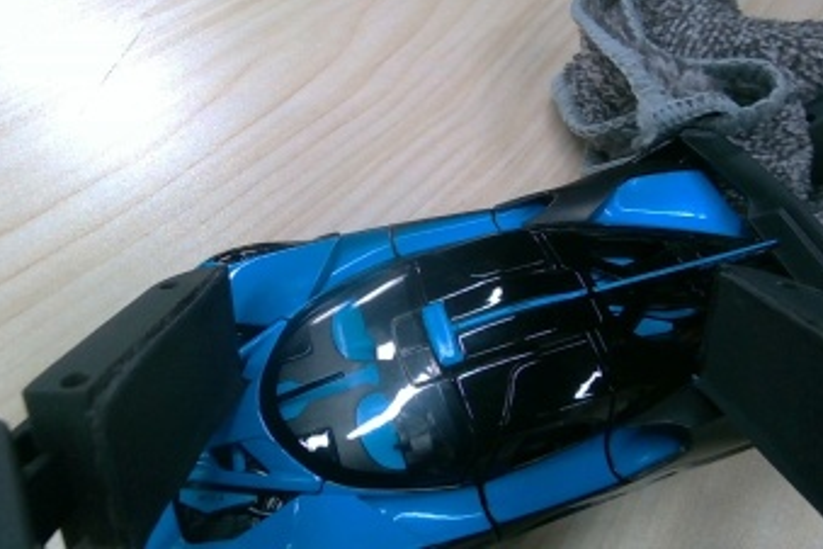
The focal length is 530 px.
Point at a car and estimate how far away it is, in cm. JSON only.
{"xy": [469, 346], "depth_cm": 9.3}
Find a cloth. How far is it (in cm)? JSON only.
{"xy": [680, 66], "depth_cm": 12.9}
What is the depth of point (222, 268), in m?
0.09
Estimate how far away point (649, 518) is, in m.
0.11
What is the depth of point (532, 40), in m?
0.20
